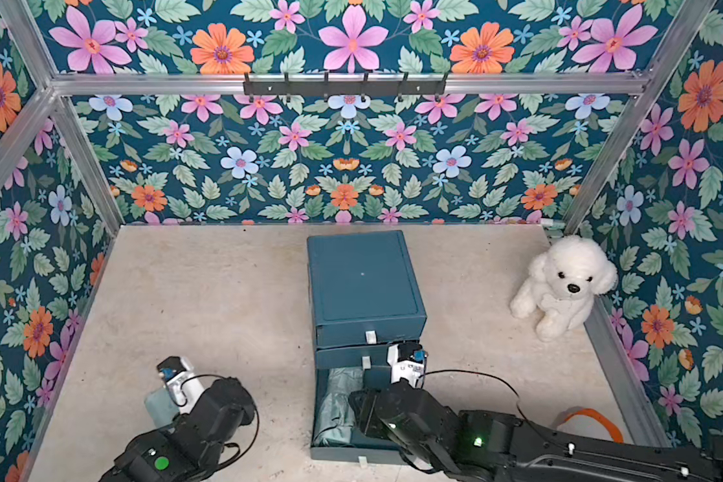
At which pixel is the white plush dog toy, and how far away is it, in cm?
(564, 282), 90.6 cm
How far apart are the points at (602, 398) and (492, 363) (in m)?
0.22
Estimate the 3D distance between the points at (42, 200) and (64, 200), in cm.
8.5
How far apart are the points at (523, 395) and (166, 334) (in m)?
0.76
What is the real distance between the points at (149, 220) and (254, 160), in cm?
35.0
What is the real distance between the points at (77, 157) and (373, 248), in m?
0.71
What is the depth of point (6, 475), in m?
0.86
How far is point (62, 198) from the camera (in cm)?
103.8
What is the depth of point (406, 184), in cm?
116.9
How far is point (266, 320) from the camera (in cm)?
103.3
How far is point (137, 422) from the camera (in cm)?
90.6
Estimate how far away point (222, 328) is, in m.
1.04
